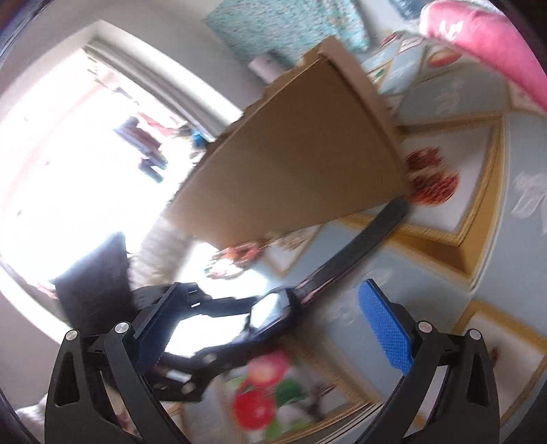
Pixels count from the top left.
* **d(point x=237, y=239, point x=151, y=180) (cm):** 269.5
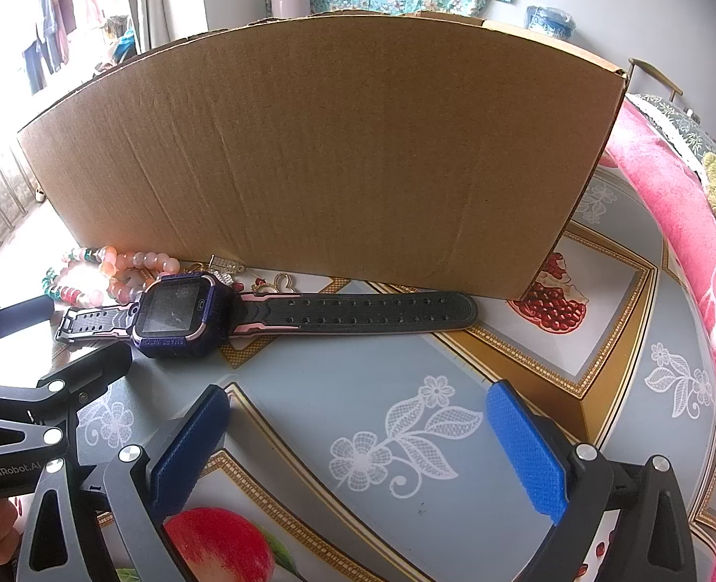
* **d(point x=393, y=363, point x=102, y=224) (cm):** 29.5
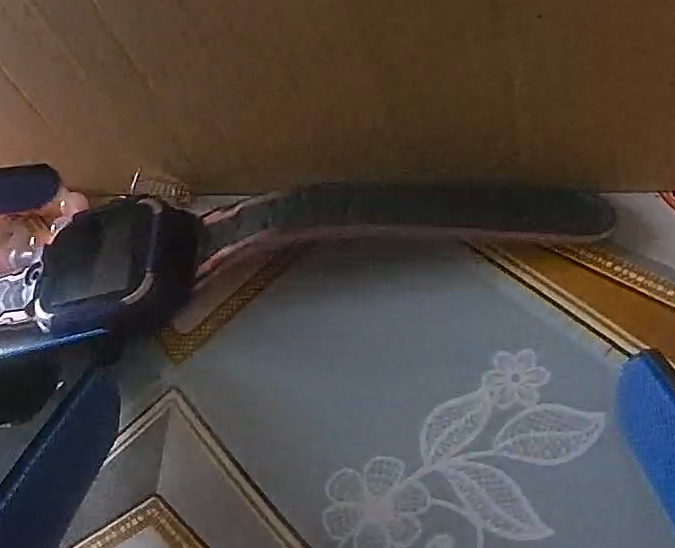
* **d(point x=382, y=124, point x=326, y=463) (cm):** 12.9
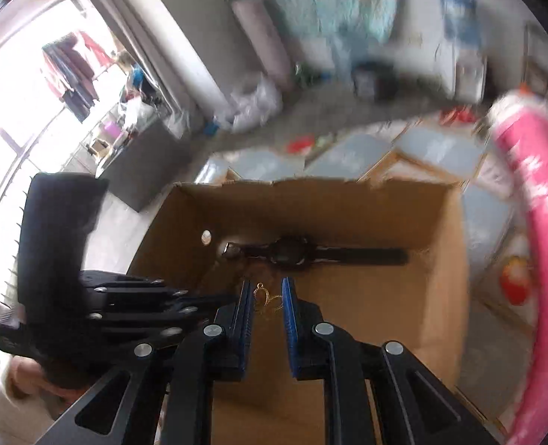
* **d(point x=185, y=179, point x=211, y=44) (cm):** 107.5
